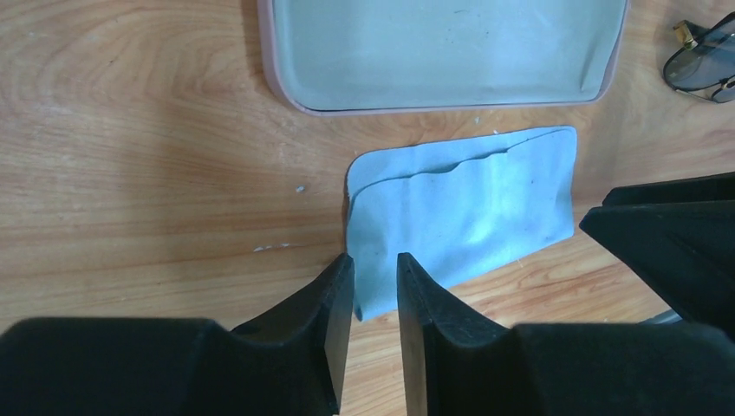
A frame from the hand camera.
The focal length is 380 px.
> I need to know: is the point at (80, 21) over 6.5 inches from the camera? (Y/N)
N
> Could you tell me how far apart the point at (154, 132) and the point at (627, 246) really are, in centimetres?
Around 19.7 centimetres.
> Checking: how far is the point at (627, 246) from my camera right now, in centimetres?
17.3 centimetres from the camera.
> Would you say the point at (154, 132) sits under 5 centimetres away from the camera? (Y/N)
N
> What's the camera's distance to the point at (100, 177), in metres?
It's roughly 0.104 metres from the lens.
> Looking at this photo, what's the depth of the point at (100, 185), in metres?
The camera is 0.104 metres from the point at (100, 185).
